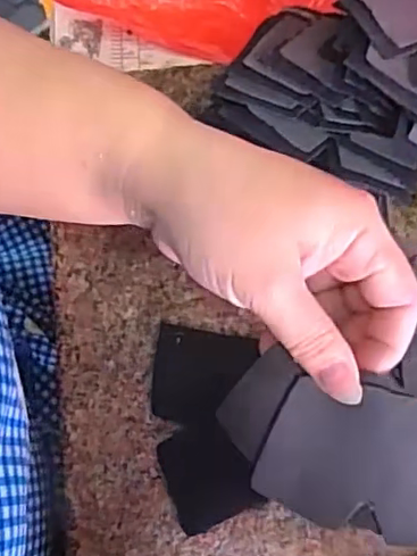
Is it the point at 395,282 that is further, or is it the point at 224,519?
the point at 224,519

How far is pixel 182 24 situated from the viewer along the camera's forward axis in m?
0.38

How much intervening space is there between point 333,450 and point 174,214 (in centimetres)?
11.0

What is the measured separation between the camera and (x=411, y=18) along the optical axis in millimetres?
309

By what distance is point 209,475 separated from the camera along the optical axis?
1.072 ft

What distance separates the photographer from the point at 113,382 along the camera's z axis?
341 millimetres

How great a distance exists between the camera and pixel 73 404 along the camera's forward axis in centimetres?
33.9

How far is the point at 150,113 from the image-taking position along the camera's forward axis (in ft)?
0.80

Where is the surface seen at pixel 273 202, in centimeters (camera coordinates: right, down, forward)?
(2.3, -2.6, 22.8)

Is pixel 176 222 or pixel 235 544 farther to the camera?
pixel 235 544

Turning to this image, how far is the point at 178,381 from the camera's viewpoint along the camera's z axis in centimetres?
33.9

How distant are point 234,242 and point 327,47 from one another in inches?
6.69

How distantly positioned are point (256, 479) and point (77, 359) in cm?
12.8

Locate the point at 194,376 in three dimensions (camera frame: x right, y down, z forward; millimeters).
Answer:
(-7, 52, 338)

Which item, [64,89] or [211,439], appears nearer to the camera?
[64,89]

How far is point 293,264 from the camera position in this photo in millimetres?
229

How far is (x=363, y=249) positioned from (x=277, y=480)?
0.320ft

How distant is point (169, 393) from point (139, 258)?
7.6 cm

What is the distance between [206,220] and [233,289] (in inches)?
1.05

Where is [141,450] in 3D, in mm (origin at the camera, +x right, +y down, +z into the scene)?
(-35, 90, 333)

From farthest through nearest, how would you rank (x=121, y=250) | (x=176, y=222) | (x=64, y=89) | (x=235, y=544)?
(x=121, y=250), (x=235, y=544), (x=64, y=89), (x=176, y=222)

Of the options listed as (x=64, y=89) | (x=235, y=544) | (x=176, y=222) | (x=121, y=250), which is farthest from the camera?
(x=121, y=250)

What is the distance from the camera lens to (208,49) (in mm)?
400
